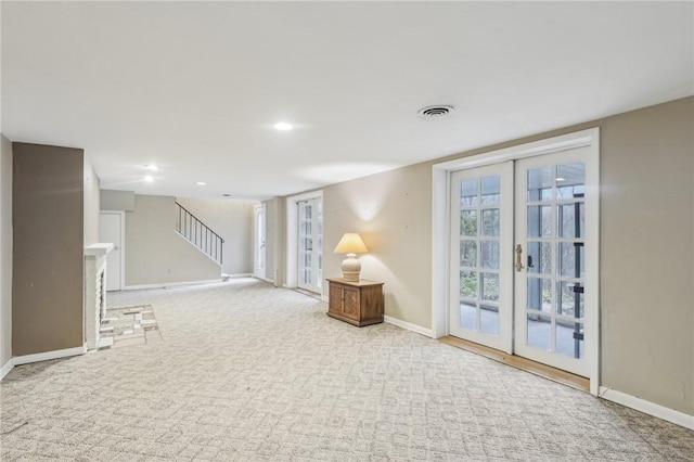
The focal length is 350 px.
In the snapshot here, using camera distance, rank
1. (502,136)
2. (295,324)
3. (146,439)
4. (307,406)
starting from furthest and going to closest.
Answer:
1. (295,324)
2. (502,136)
3. (307,406)
4. (146,439)

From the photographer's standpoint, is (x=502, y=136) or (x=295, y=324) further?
(x=295, y=324)

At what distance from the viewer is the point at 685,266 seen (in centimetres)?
238

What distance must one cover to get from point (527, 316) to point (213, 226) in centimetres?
866

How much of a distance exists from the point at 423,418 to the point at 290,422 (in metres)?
0.95

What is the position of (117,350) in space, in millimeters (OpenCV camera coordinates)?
(-2579, 1348, 3898)

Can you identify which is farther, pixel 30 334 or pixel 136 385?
pixel 30 334

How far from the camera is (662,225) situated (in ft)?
8.20

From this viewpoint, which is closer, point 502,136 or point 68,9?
point 68,9

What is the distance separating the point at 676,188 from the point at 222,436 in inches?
139

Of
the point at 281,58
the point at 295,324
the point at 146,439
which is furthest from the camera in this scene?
the point at 295,324

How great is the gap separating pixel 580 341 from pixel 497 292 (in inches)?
34.8

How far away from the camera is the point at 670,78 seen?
2.09 meters

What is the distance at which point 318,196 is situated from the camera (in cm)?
721

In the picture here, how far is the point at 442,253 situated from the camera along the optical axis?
14.3 ft

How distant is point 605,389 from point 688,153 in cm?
186

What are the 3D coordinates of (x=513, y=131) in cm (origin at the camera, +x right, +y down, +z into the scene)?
(152, -91, 317)

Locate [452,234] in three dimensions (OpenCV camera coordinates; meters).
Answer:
(1.33, 0.05, 4.36)

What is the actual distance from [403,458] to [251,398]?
1.31m

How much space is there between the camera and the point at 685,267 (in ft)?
7.82

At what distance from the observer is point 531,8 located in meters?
1.42

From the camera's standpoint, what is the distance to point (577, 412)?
2.56 m

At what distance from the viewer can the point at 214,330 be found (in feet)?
15.3
